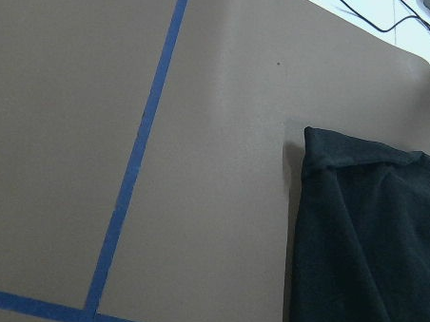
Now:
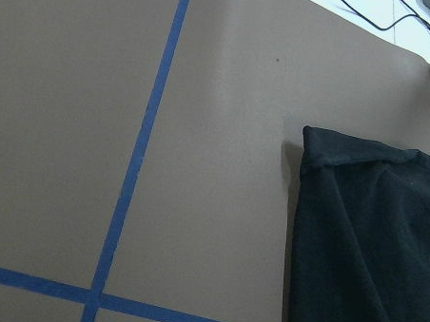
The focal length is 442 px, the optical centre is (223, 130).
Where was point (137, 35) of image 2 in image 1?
[132, 39]
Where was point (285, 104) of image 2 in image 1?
[287, 110]
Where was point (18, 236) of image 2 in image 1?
[7, 253]
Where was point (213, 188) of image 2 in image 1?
[213, 198]
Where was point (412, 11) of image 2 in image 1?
[413, 13]
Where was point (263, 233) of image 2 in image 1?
[265, 245]
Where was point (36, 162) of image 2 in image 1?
[26, 174]
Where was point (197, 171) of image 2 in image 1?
[196, 181]
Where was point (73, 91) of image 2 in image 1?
[65, 98]
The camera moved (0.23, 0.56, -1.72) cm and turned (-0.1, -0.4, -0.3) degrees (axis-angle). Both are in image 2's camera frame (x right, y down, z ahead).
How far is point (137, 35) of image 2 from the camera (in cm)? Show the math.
Match in image 1: (132, 39)
Lens distortion: small
With the camera's turn undone = (132, 39) rotated by (0.1, 0.4, 0.3) degrees = (136, 38)
Disparity in y = 38 - 35 = 3 px, too small to triangulate
Estimated depth ≈ 42.2 cm
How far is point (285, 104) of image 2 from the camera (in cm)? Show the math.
Match in image 1: (287, 110)
Lens distortion: small
With the camera's turn undone = (287, 110) rotated by (0.1, 0.4, 0.3) degrees = (290, 110)
Disparity in y = 110 - 104 = 6 px, too small to triangulate
Estimated depth ≈ 47.6 cm
